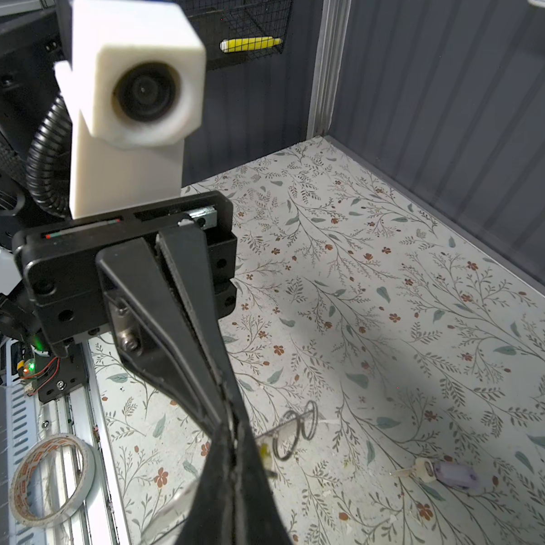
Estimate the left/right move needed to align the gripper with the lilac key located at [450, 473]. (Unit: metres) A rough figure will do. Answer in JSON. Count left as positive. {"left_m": -0.26}
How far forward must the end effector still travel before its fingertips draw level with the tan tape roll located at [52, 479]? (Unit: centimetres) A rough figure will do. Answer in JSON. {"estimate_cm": 17}
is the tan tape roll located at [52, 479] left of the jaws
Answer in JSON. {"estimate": true}
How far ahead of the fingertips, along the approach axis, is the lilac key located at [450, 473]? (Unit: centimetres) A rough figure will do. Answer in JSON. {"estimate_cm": 17}
